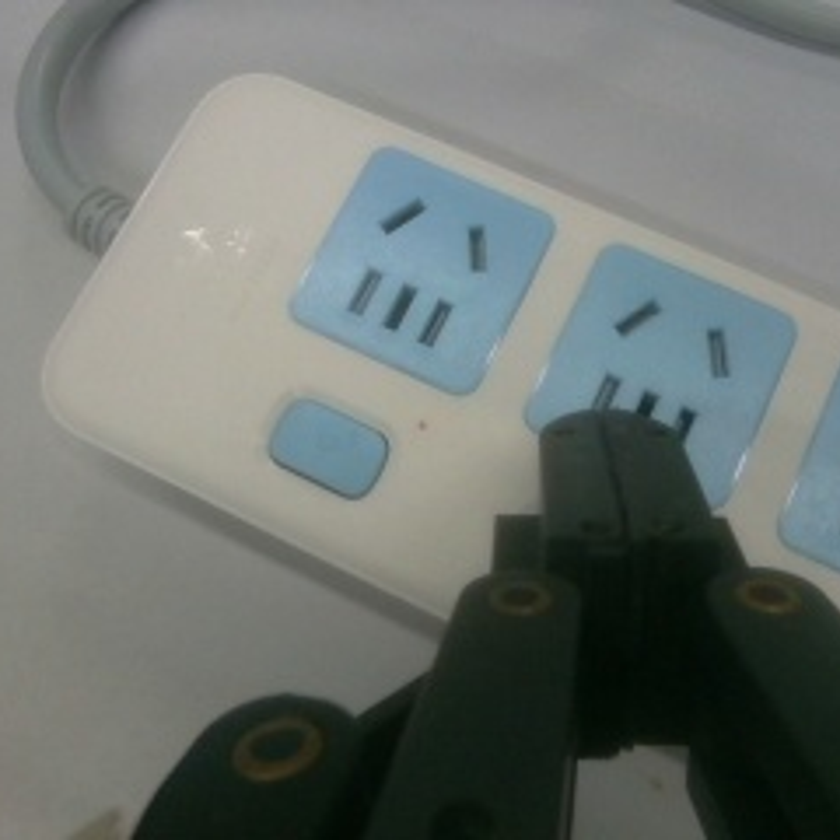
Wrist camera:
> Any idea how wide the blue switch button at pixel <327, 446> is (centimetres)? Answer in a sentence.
For the blue switch button at pixel <327, 446>, the width is 1.1 centimetres.
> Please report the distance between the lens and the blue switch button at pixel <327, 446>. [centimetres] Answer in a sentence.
Looking through the camera, the blue switch button at pixel <327, 446> is about 11.7 centimetres away.
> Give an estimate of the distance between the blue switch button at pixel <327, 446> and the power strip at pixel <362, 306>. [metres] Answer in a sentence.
From the blue switch button at pixel <327, 446> to the power strip at pixel <362, 306> it is 0.023 metres.
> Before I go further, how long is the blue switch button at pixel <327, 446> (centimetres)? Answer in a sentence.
Taking its longest dimension, the blue switch button at pixel <327, 446> measures about 1.8 centimetres.
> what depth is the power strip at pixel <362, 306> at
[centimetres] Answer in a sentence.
From the lens, the power strip at pixel <362, 306> is about 12.1 centimetres away.
